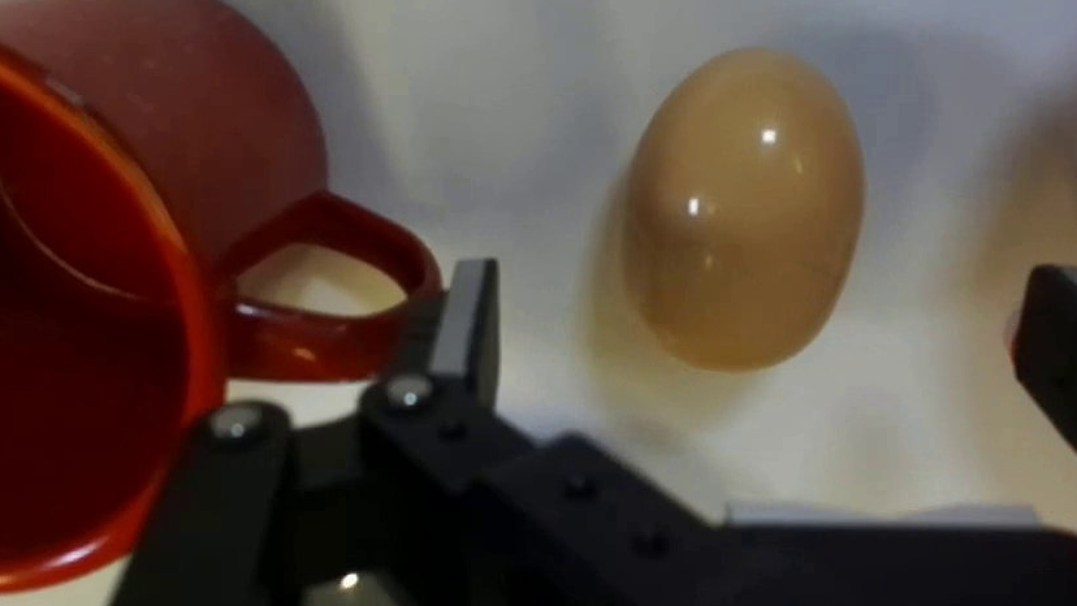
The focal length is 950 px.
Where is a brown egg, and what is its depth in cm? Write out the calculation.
Position in the image: (745, 180)
Opposite edges: (725, 368), (760, 50)
Apparent size = √((760 − 725)² + (368 − 50)²) = 320 px
Physical size ≈ 6.0 cm
Distance = focal length × physical size / apparent size = 950 × 6.0 / 320 = 17.8 cm
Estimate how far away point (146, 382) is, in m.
0.196
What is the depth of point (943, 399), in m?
0.225
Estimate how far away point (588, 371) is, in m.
0.226
